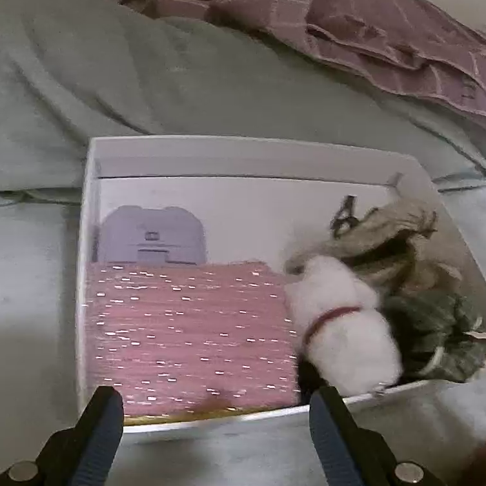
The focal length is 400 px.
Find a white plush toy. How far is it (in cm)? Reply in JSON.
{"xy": [344, 327], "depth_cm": 18.2}
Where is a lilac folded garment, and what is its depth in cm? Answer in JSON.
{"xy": [152, 240], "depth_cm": 22.7}
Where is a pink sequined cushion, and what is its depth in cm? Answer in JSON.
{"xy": [190, 340], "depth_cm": 18.2}
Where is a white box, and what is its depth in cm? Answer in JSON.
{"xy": [257, 153], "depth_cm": 28.2}
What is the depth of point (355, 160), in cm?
29.9
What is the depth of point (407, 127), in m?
0.296
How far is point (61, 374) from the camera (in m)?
0.206
